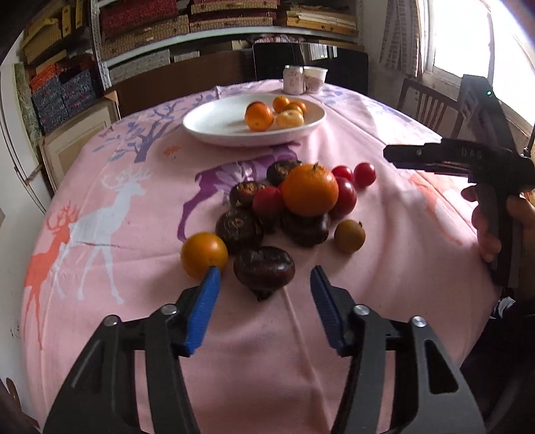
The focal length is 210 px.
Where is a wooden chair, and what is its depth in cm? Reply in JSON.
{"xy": [425, 107], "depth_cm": 64.7}
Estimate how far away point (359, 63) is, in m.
1.132
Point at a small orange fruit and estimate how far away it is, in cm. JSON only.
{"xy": [204, 255], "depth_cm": 13.8}
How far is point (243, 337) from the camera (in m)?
0.125
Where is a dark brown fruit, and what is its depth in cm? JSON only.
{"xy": [264, 270], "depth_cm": 12.9}
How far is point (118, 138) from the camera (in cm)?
40.8
